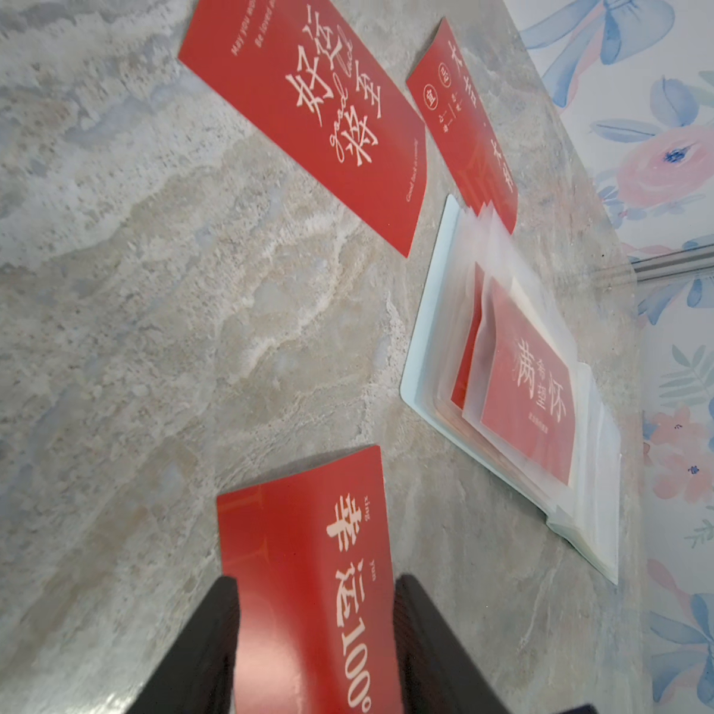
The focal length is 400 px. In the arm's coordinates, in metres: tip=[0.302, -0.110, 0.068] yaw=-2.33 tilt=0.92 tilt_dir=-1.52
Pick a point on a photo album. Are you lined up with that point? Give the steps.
Photo album: pixel (428, 370)
Spot straight below the gripper: (208, 541)
Gap right in the image ≈ 0.129 m
Gap up in the image ≈ 0.065 m
Image right, in the arm's axes = (cos(yaw), sin(yaw)) = (cos(-2.33), sin(-2.33)) = (-0.688, -0.725)
Image up, in the arm's axes = (-sin(yaw), cos(yaw)) = (0.725, -0.688)
Move = gap right × image right + gap up × image up = 0.129 × (-0.688, -0.725) + 0.065 × (0.725, -0.688) = (-0.042, -0.138) m
Target = tip + move = (0.302, -0.110) + (-0.042, -0.138) = (0.260, -0.248) m
Distance to move = √((-0.042)² + (-0.138)²) = 0.144 m
Lined up (within 0.02 m)? 0.144 ≥ 0.02, so no
